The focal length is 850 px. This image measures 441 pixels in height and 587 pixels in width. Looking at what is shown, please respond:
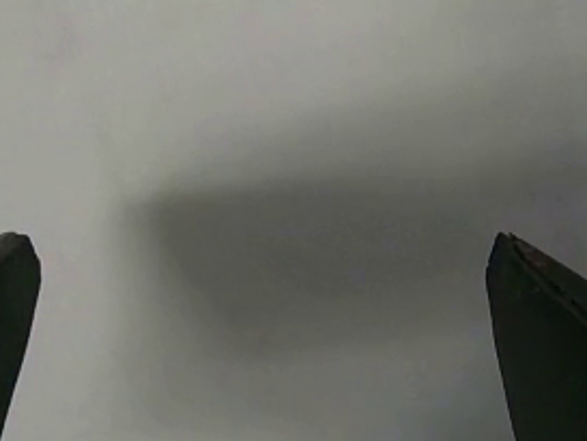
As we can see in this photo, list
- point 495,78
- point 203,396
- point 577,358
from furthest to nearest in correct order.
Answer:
point 203,396
point 495,78
point 577,358

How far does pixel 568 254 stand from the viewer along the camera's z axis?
156mm

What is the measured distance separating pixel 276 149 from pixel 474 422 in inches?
2.75

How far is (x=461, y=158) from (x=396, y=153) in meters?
0.012

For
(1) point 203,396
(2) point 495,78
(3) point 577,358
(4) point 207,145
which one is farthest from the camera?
(1) point 203,396

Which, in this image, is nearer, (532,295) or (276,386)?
(532,295)

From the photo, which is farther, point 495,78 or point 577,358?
point 495,78

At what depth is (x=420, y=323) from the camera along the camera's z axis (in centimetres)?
17.1

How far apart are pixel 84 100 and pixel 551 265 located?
0.100 meters

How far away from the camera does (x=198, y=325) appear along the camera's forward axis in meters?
0.188

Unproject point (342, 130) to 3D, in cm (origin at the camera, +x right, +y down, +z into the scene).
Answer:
(0.9, -1.7, 16.0)

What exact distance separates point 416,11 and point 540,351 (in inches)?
2.46

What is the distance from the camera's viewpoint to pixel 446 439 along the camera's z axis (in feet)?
0.592

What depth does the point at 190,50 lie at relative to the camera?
0.163 meters

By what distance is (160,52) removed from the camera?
165 mm

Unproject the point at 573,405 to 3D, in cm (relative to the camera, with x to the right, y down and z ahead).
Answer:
(3.6, 2.3, 10.8)

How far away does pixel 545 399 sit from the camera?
121mm

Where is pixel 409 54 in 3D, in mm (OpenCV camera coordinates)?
(21, -30, 150)

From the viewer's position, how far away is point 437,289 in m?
0.167

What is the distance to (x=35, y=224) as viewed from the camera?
0.625 ft

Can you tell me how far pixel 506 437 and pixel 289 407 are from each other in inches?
1.85

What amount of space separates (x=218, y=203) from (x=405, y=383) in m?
0.054

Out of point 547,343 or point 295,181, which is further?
point 295,181
